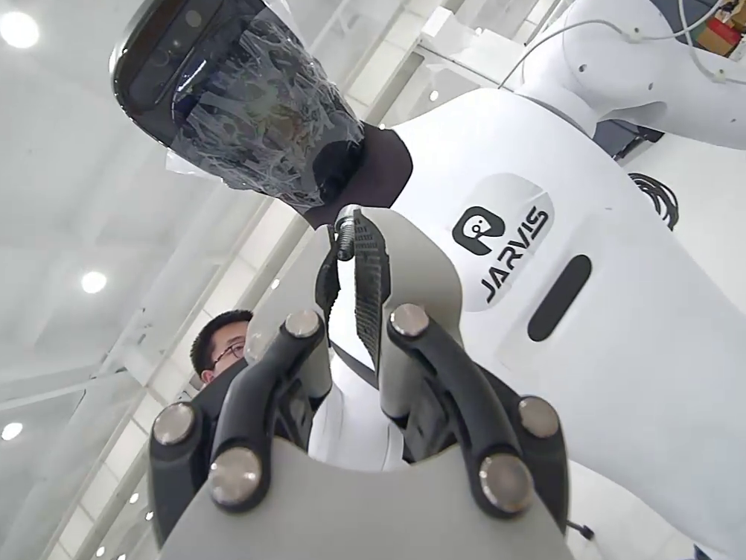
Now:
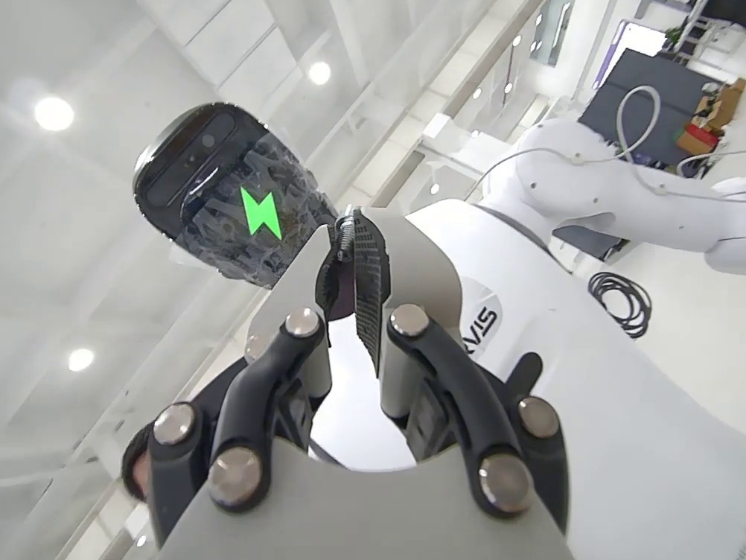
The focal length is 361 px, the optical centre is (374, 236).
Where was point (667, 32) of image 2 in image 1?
out of view
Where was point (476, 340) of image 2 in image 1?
[525, 243]
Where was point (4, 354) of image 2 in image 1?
[17, 281]
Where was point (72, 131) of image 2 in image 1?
[40, 47]
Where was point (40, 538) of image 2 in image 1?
[83, 441]
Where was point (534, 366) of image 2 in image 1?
[583, 269]
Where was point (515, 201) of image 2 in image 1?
[557, 88]
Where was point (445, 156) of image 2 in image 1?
[446, 58]
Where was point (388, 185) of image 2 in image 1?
[384, 93]
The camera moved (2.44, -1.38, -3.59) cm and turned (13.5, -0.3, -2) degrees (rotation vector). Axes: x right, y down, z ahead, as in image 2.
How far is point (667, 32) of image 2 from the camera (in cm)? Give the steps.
In image 1: out of view, so can't triangulate
Depth by eye ~ 403.5 cm
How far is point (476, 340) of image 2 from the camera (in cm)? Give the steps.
In image 1: (525, 243)
Lens distortion: small
Without the rotation = (525, 243) rotated by (-13.5, 0.3, 2) degrees = (531, 336)
Shift in x = 531 - 476 = 55 px
Pixels from centre = 531 - 374 = 157 px
Depth = (focal length * move right - pixels from centre * move ahead) / shift = (361 * 2.44 - 157 * (-3.59)) / 55 = (880.84 - (-563.63)) / 55 = 1444.47 / 55 = 26.3 cm
